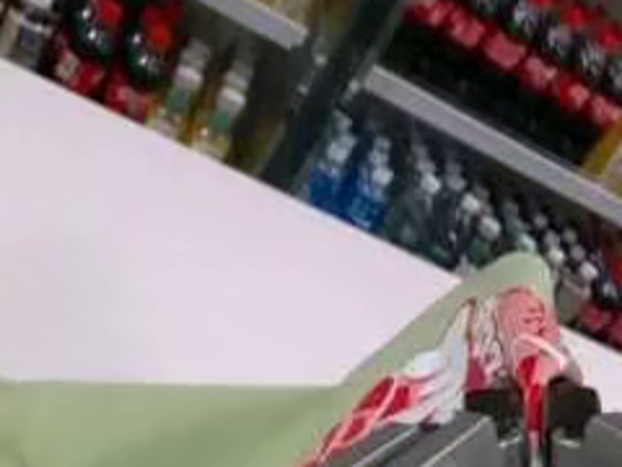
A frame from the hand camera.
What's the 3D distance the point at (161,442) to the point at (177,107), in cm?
Around 102.8 cm.
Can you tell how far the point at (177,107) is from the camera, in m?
1.338 m or so.
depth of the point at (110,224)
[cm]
The depth is 47.8 cm.
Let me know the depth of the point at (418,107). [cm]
Somewhere near 133.6 cm.
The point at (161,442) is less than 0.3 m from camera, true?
Nope
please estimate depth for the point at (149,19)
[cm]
Maybe 132.4 cm.
